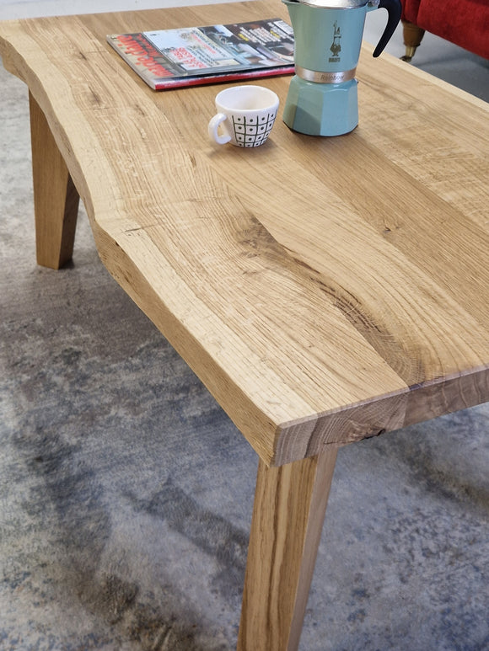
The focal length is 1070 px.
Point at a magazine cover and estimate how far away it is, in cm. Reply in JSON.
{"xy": [208, 52], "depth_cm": 155.1}
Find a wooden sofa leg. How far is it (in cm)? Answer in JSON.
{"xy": [411, 39], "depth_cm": 268.7}
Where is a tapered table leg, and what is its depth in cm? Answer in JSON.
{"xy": [51, 194], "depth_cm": 175.3}
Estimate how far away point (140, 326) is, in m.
1.724
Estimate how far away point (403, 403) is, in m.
1.049
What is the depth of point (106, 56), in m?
1.553
